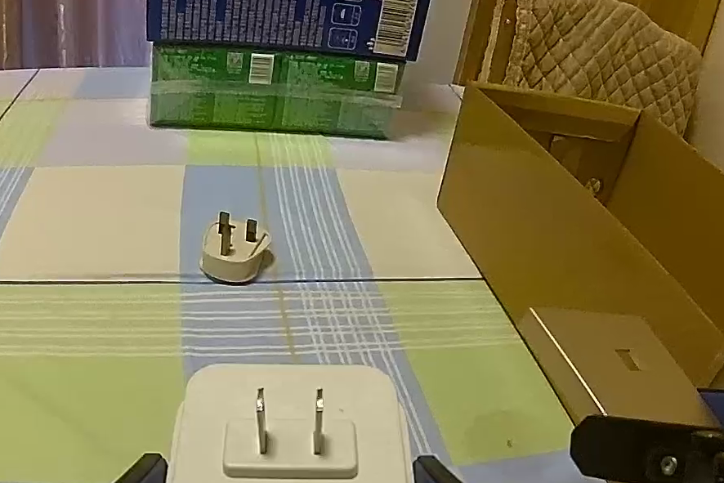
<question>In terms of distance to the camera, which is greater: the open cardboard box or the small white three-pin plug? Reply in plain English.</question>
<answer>I think the open cardboard box.</answer>
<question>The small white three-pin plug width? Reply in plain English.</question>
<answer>About 4.8 cm.</answer>
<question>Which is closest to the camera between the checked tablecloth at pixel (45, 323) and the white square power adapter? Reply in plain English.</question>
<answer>The white square power adapter is the nearer one.</answer>
